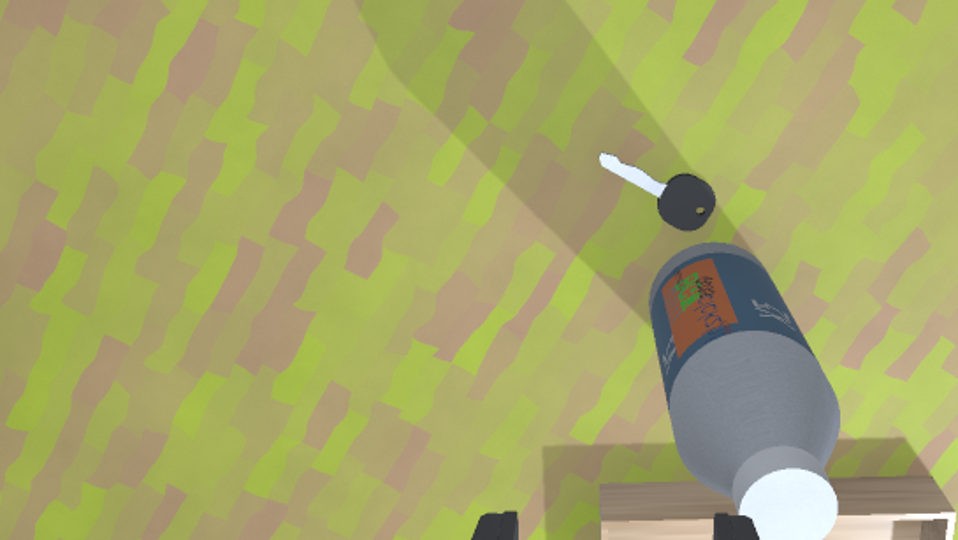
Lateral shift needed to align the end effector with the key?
2.4 cm right
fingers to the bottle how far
18.9 cm
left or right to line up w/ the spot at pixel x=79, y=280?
Left
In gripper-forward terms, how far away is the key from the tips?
29.9 cm
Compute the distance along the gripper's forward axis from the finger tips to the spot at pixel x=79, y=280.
29.0 cm
